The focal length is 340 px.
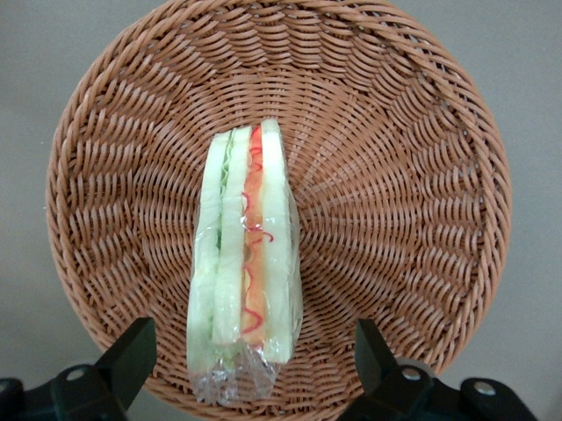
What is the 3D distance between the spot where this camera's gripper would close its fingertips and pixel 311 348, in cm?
12.6

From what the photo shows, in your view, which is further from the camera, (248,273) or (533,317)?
(533,317)

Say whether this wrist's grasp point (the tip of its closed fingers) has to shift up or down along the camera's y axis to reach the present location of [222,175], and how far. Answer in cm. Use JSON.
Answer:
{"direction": "up", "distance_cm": 7.5}

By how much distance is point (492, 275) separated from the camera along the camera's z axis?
20.5 cm

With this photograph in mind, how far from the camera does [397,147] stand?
0.781 feet

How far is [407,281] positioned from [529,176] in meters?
0.118

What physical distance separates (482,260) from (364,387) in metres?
0.120

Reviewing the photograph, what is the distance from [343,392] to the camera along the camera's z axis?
241 mm

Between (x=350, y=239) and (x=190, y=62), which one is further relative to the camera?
(x=350, y=239)

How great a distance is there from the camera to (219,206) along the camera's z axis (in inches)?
7.36

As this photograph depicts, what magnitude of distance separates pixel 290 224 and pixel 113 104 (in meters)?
0.139

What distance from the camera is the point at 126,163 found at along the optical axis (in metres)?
0.246

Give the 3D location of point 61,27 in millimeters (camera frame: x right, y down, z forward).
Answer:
(-164, -139, 252)

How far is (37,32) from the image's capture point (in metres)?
0.254

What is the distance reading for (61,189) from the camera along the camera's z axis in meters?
0.217

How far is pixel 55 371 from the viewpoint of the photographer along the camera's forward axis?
30.8 cm

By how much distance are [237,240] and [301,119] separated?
0.360 feet

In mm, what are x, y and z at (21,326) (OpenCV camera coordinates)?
(-233, 100, 302)

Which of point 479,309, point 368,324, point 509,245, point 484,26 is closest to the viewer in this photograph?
point 368,324

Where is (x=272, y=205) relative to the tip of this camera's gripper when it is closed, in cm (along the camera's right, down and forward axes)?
(0.6, -5.7, 2.0)

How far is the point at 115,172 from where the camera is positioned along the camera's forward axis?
245mm

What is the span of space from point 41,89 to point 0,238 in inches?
5.14

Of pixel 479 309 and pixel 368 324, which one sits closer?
pixel 368 324

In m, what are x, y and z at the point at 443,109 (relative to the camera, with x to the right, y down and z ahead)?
(0.094, -0.062, 0.198)

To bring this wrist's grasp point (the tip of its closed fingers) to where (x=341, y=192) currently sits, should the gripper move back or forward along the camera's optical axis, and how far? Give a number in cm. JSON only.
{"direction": "forward", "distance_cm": 8.1}

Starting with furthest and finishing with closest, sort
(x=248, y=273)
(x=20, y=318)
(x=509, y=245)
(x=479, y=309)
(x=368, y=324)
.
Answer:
(x=20, y=318) → (x=509, y=245) → (x=479, y=309) → (x=248, y=273) → (x=368, y=324)

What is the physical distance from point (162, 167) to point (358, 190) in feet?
0.476
